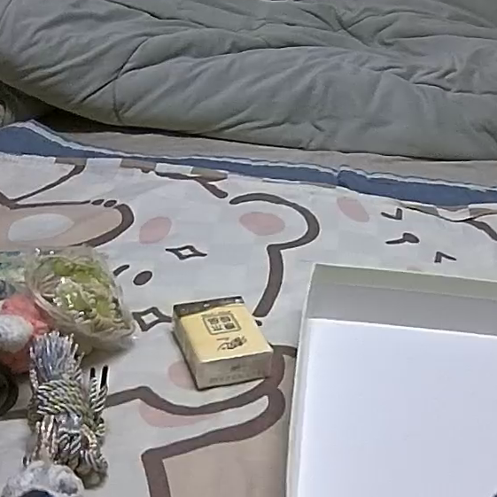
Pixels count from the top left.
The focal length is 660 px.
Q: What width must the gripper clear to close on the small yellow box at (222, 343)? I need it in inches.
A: About 2.3 inches.
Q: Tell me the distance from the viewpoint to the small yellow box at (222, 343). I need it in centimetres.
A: About 45.5 centimetres.
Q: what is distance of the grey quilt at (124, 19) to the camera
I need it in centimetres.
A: About 86.2 centimetres.
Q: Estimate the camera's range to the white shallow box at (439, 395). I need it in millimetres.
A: About 462 millimetres.
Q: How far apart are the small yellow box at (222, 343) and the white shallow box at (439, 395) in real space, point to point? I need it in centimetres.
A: About 15.9 centimetres.
